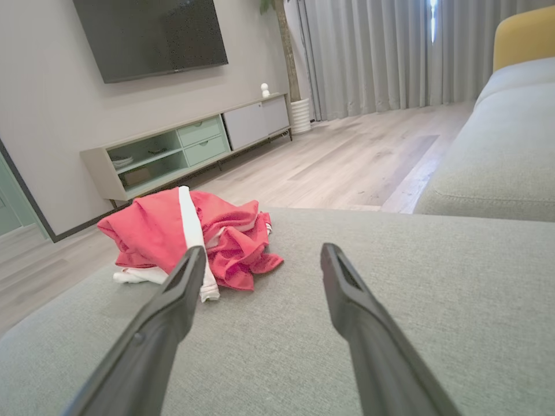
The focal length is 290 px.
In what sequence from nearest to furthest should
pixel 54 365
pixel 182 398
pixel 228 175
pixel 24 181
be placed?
pixel 182 398 < pixel 54 365 < pixel 24 181 < pixel 228 175

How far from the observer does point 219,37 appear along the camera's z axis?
2593 millimetres

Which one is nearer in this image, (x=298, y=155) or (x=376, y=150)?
(x=376, y=150)

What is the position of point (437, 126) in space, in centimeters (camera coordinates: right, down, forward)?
(121.7, -62.1, 229.2)

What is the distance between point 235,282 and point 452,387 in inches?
7.67

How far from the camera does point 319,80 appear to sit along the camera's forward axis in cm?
376.3

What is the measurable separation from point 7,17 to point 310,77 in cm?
305.3

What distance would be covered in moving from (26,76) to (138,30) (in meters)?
0.81

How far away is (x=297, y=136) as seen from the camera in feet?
10.82

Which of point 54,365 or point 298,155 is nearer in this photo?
point 54,365

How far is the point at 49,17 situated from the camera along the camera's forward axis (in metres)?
1.68

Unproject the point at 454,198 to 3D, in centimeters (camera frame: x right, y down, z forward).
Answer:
(31.0, -1.6, 52.0)

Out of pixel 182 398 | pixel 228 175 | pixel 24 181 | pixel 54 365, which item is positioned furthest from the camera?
pixel 228 175

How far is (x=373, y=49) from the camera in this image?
3.31 meters

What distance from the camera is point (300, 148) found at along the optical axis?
270.0 centimetres

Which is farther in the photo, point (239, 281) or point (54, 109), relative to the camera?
point (54, 109)

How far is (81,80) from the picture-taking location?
184.4 cm

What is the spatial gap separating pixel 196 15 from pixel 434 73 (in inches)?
93.03

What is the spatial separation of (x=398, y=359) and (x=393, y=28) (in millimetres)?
3782

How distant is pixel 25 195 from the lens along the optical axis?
1633mm

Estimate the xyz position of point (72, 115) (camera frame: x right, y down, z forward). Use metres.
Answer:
(-1.344, -0.612, 1.818)

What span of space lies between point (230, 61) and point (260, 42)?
1.660ft

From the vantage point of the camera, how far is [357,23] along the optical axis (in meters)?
3.29
